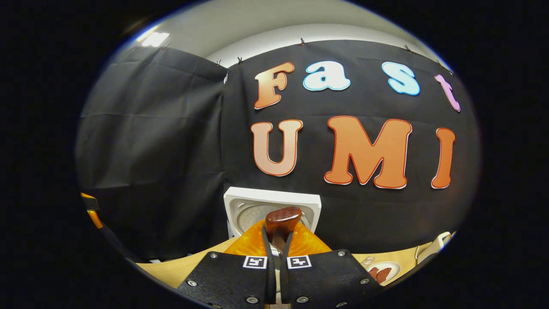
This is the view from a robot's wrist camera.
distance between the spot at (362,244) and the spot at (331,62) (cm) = 107
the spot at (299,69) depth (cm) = 60
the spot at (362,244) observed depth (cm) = 44
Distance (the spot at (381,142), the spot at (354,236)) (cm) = 50
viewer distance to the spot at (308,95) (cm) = 59
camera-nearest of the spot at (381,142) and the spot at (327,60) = spot at (381,142)
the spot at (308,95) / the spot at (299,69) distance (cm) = 21
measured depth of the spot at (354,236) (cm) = 47
